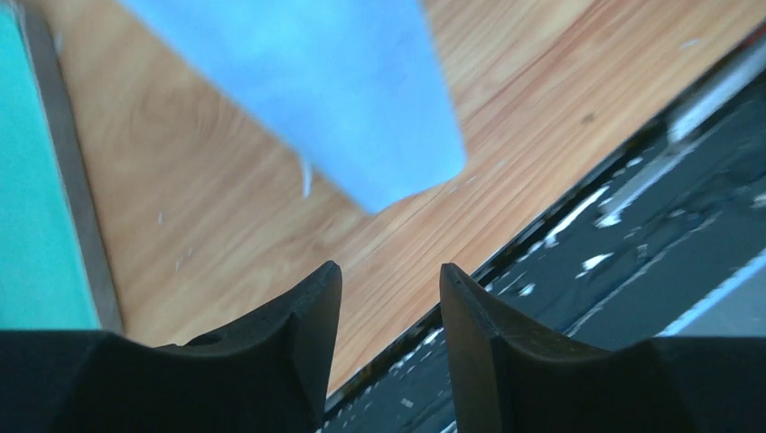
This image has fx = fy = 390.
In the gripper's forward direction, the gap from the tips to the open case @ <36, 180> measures 3.7 cm.
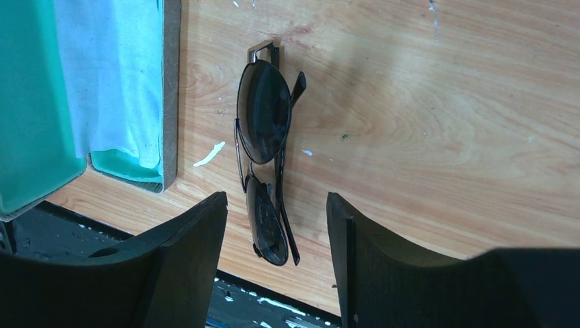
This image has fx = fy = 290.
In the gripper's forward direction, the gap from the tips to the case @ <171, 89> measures 7.2 cm.
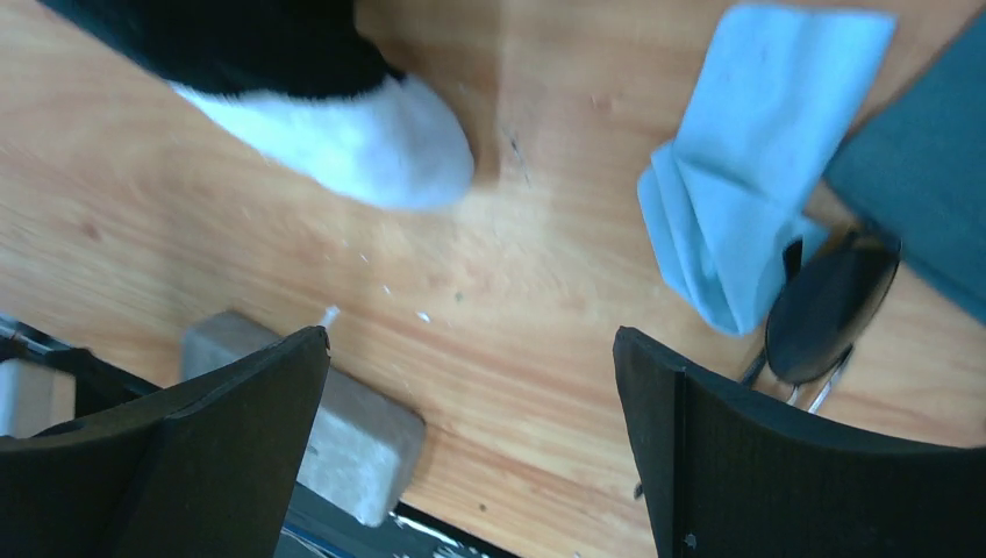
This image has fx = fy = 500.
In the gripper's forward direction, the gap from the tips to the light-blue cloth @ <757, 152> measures 7.1 cm.
